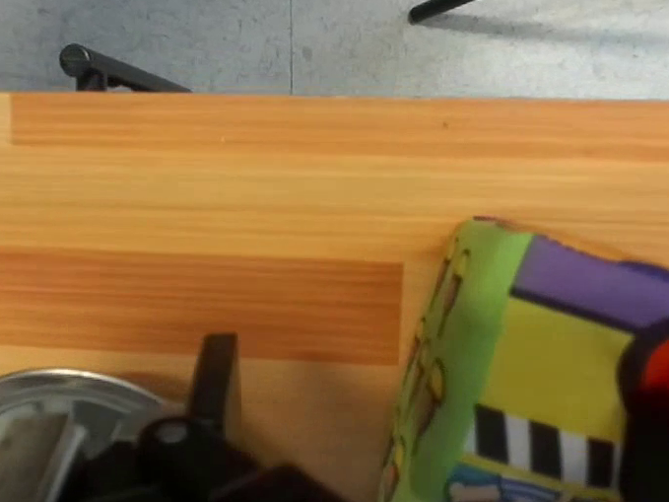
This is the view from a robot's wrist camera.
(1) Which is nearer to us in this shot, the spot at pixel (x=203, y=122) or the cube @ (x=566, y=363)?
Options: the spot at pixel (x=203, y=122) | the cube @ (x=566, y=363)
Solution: the cube @ (x=566, y=363)
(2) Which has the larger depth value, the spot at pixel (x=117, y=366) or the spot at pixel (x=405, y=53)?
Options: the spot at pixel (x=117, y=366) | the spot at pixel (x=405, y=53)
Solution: the spot at pixel (x=405, y=53)
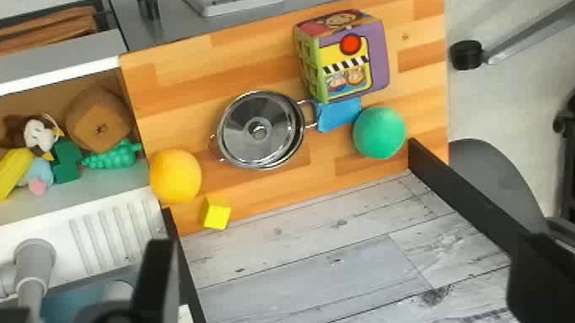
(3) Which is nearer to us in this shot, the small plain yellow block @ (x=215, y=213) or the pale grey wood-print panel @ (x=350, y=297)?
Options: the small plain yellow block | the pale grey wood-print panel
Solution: the pale grey wood-print panel
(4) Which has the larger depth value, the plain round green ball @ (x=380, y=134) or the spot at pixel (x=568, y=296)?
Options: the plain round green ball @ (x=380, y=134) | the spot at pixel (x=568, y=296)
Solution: the plain round green ball @ (x=380, y=134)
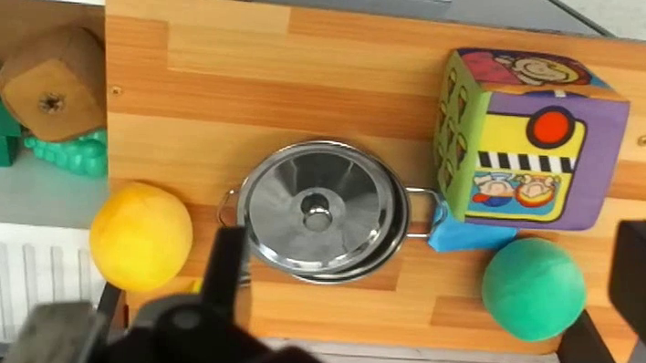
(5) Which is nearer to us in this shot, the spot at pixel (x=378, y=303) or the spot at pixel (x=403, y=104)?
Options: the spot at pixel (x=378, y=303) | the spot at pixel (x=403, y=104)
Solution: the spot at pixel (x=403, y=104)
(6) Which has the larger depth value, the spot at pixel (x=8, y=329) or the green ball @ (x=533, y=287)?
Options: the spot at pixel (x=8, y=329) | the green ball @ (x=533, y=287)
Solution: the spot at pixel (x=8, y=329)
